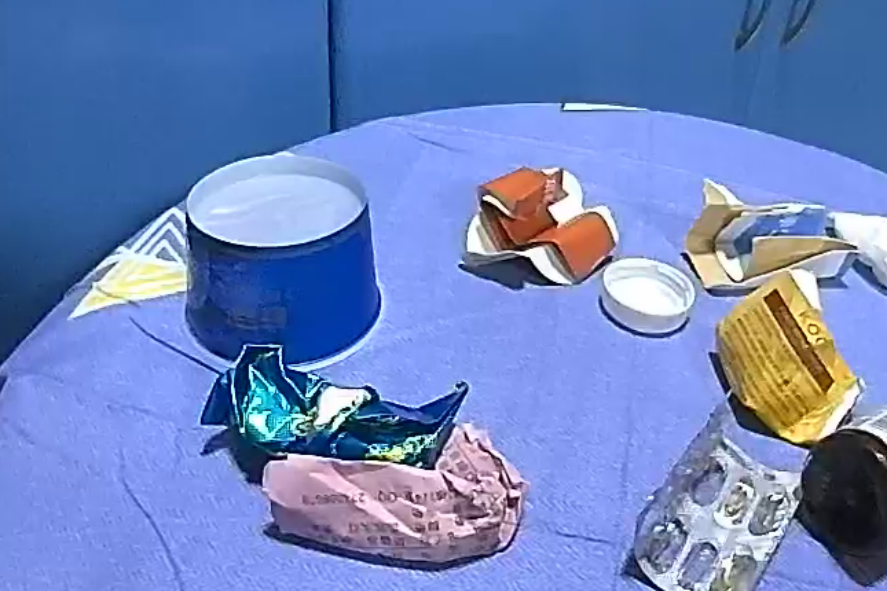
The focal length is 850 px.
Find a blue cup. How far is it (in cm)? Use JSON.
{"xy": [282, 274], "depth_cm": 29.4}
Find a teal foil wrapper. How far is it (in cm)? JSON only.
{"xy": [321, 418], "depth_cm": 26.4}
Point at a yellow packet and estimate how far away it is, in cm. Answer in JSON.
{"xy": [788, 356], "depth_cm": 30.0}
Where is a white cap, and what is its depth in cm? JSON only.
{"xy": [651, 297], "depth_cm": 36.0}
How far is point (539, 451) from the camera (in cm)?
29.7
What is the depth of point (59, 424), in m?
0.28
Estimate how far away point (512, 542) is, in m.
0.27
